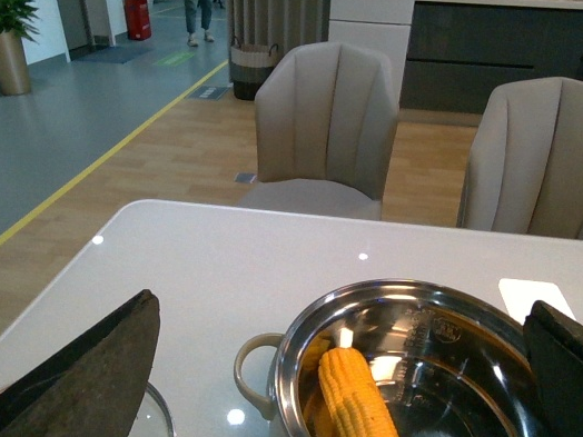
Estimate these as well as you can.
Prompt: Pixel 448,371 and pixel 122,328: which of them is farther from the lens?
Response: pixel 448,371

Prompt: Where in the image can you see a pot?
Response: 278,387

